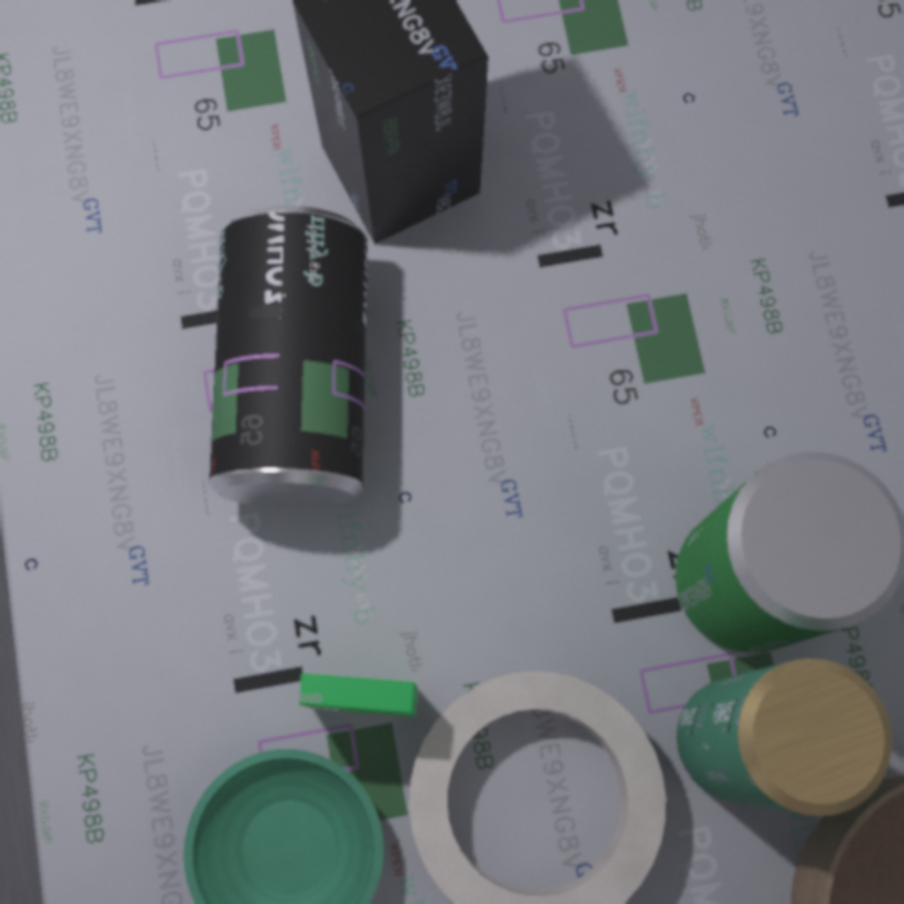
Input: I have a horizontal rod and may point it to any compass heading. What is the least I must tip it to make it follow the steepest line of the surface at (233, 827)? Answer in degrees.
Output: 33 degrees
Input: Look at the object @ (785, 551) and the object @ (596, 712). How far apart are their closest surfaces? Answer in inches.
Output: 2.0 inches
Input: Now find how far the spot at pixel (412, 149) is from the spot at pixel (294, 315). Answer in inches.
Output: 3.4 inches
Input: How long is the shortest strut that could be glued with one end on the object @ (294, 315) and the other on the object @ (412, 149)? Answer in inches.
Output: 0.3 inches
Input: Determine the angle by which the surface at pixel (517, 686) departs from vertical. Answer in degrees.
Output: 90 degrees
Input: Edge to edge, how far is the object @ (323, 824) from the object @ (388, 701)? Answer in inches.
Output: 0.7 inches
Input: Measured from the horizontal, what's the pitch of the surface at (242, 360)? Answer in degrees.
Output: 31 degrees
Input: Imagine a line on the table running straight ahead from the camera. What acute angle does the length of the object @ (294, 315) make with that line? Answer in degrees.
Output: 1 degree
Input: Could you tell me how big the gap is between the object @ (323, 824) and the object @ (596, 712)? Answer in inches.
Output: 0.5 inches
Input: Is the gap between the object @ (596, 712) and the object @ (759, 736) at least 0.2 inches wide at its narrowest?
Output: yes
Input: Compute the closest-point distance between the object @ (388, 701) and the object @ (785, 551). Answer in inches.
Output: 4.8 inches
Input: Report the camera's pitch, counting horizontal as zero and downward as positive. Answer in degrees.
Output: 77 degrees
